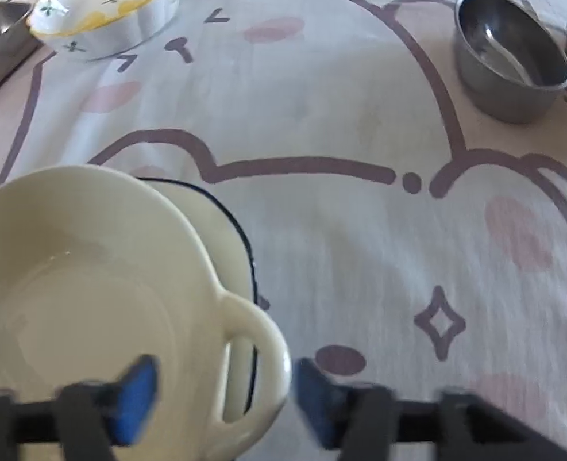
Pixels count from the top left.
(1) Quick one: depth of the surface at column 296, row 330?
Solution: approx. 21.3 centimeters
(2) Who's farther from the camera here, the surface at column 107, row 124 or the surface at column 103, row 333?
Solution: the surface at column 107, row 124
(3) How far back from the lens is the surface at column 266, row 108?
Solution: approx. 28.4 centimeters
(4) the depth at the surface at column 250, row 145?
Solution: approx. 27.0 centimeters
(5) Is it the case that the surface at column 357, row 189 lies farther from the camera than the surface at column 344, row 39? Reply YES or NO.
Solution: NO
